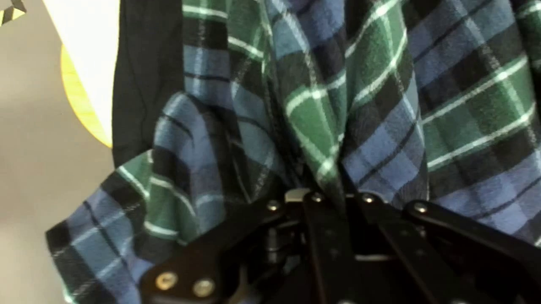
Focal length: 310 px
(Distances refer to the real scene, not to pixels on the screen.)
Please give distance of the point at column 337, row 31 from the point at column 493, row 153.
5.2 inches
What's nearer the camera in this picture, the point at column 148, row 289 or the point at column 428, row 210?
the point at column 148, row 289
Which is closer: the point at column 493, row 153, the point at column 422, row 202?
the point at column 422, row 202
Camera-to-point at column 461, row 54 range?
7.7 inches
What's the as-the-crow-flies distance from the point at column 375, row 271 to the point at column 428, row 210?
1.7 inches
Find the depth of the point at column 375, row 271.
3.5 inches
